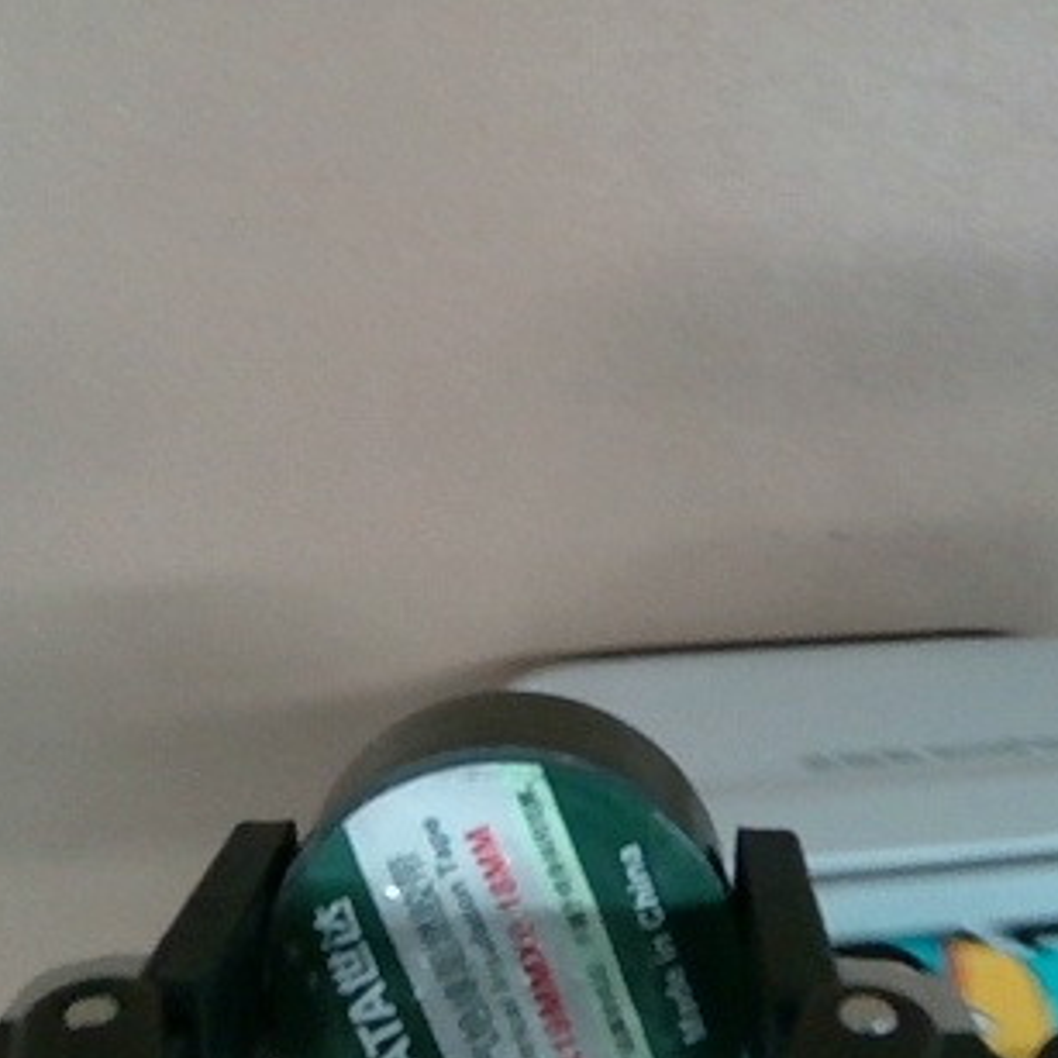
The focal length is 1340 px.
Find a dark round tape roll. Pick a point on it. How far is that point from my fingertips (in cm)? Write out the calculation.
Where the fingertips would meet: pixel (512, 954), depth ≈ 16.4 cm
Dark round tape roll: pixel (504, 935), depth ≈ 13.4 cm
Ahead = object depth - fingertip depth = 13.4 - 16.4 = -3.0 cm
Right of the fingertips ≈ 0.1 cm
Down from the fingertips ≈ -1.3 cm
Total distance = √(ahead² + right² + down²) = √((-3.0)² + 0.1² + (-1.3)²) = 3.3 cm
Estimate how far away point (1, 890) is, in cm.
27.8
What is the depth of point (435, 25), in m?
0.265
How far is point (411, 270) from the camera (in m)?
0.271
